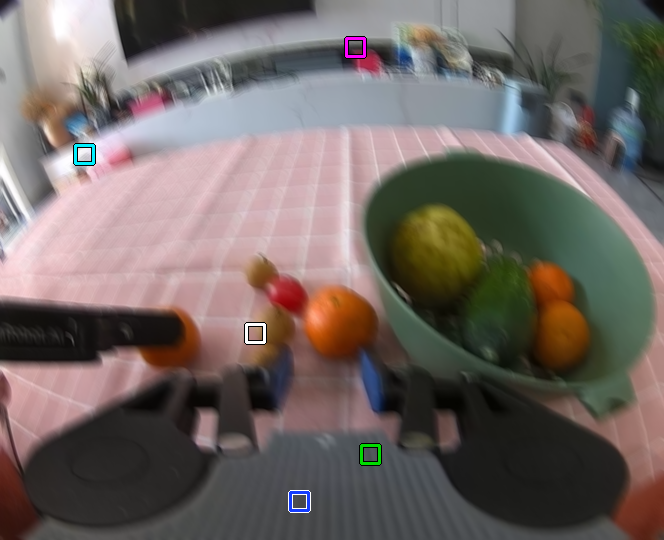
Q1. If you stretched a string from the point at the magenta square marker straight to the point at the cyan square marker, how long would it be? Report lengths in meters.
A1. Roughly 1.955 m.

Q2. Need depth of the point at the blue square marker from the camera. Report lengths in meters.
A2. Roughly 0.041 m.

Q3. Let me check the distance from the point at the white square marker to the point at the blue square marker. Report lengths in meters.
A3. Roughly 0.185 m.

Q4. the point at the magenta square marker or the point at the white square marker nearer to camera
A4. The point at the white square marker.

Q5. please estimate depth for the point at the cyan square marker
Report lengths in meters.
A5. Roughly 1.575 m.

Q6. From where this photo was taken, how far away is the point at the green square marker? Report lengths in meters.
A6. Roughly 0.052 m.

